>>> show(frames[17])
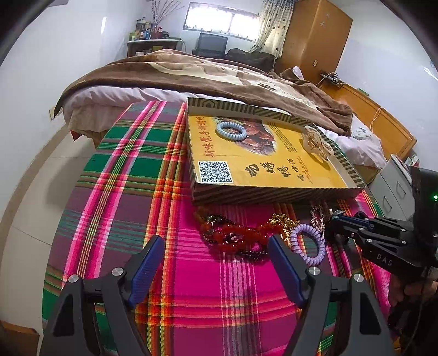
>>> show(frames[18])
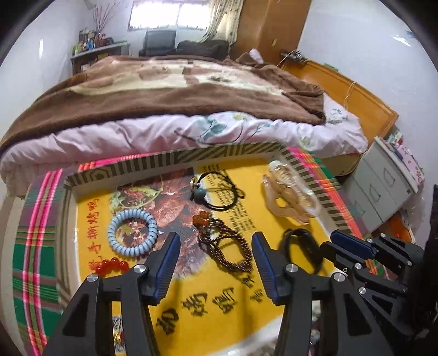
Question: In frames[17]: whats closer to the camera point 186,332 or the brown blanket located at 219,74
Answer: point 186,332

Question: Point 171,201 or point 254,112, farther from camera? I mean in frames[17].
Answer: point 254,112

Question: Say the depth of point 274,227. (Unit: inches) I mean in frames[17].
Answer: roughly 6.7 inches

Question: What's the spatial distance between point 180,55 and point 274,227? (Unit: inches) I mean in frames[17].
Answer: roughly 46.7 inches

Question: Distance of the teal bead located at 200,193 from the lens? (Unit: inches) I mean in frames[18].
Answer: roughly 7.6 inches

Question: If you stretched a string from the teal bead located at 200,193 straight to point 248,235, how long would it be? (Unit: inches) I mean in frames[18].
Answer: roughly 2.8 inches

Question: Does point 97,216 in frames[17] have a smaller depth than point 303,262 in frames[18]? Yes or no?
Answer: yes

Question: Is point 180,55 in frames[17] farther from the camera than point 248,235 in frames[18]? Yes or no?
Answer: yes

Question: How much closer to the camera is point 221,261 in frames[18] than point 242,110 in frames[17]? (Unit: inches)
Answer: 6.9 inches

